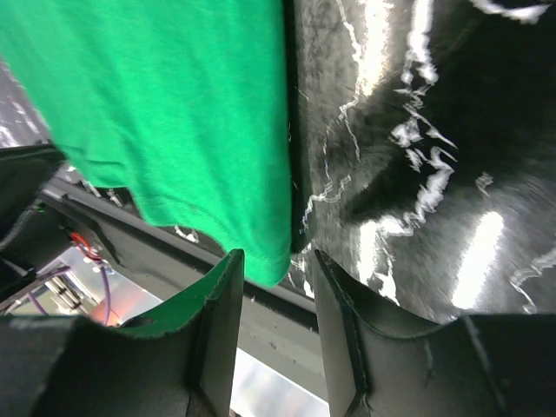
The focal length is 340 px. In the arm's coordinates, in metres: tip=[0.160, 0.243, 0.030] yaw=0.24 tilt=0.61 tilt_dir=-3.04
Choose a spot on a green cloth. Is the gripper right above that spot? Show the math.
Green cloth: pixel (159, 95)
Going straight down, the gripper lands at: (306, 223)
Error right in the picture: about -0.073 m
Error up in the picture: about 0.049 m
Picture right, in the arm's axes = (cos(yaw), sin(yaw)) = (cos(0.24), sin(0.24)) = (0.971, 0.238)
Picture up, in the arm's axes = (-sin(yaw), cos(yaw)) = (-0.238, 0.971)
Move = error right * picture right + error up * picture up = -0.073 * (0.971, 0.238) + 0.049 * (-0.238, 0.971) = (-0.083, 0.030) m
Target = tip + move = (0.160, 0.243) + (-0.083, 0.030) = (0.077, 0.273) m
Distance to move = sqrt((-0.083)^2 + 0.030^2) = 0.088 m
Lined up (within 0.02 m)? 0.088 >= 0.02, so no
